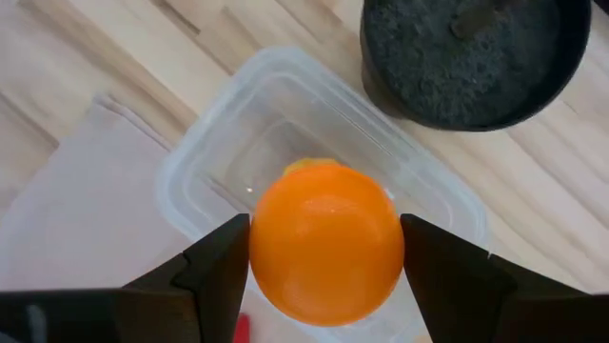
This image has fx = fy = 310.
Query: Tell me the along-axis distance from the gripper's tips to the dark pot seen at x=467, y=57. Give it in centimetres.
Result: 10 cm
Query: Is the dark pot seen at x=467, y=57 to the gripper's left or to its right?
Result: right
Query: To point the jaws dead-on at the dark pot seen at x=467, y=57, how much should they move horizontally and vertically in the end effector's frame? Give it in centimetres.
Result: 9 cm to the right, 6 cm up
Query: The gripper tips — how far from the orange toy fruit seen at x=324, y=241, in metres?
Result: 0.02 m
